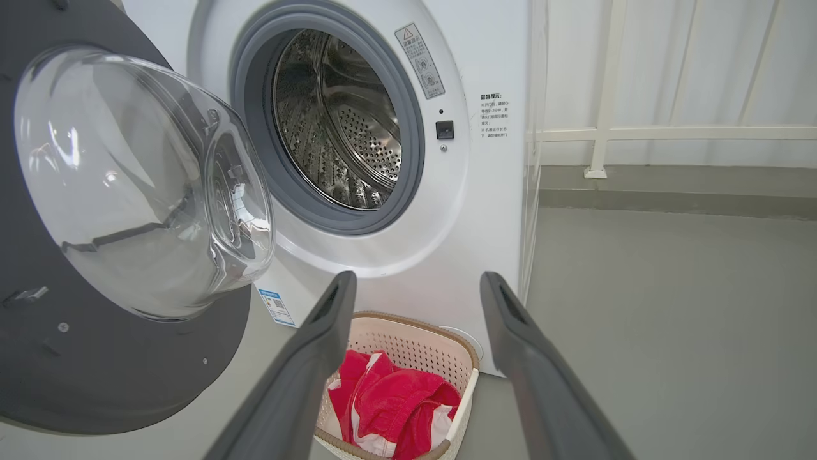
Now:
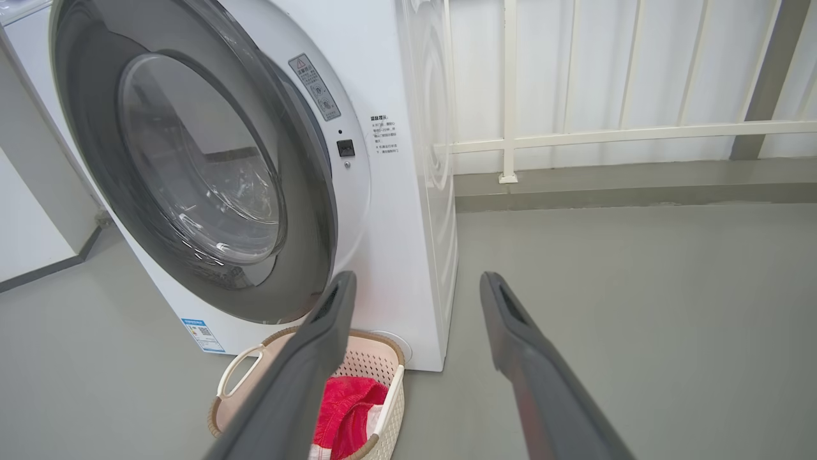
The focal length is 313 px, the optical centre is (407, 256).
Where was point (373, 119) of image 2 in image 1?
[483, 97]
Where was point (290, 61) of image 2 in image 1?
[396, 32]
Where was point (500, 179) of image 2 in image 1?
[586, 173]
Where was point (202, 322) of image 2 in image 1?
[277, 294]
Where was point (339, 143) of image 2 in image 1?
[439, 124]
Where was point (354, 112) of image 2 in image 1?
[462, 89]
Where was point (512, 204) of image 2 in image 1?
[597, 202]
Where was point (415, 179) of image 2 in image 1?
[521, 168]
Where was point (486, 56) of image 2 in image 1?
[584, 36]
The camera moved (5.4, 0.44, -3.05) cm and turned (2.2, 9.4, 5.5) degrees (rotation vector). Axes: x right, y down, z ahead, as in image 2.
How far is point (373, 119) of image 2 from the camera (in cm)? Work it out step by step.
In image 1: (483, 97)
Lens distortion: small
Corrected for the turn = (483, 97) rotated by (-2.2, -9.4, -5.5) degrees = (415, 111)
Parallax in x = 415 − 373 = 42 px
Pixels from centre = 415 − 407 = 8 px
Depth = (focal length × move right − pixels from centre × move ahead) ÷ parallax = (313 × 5.4 − 8 × (-3.05)) ÷ 42 = (1690.2 − (-24.4)) ÷ 42 = 1714.6 ÷ 42 = 40.8 cm
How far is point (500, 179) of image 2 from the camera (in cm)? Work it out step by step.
In image 1: (586, 173)
Lens distortion: small
Corrected for the turn = (586, 173) rotated by (-2.2, -9.4, -5.5) degrees = (515, 178)
Parallax in x = 515 − 500 = 15 px
Pixels from centre = 515 − 407 = 108 px
Depth = (focal length × move right − pixels from centre × move ahead) ÷ parallax = (313 × 5.4 − 108 × (-3.05)) ÷ 15 = (1690.2 − (-329.4)) ÷ 15 = 2019.6 ÷ 15 = 134.6 cm
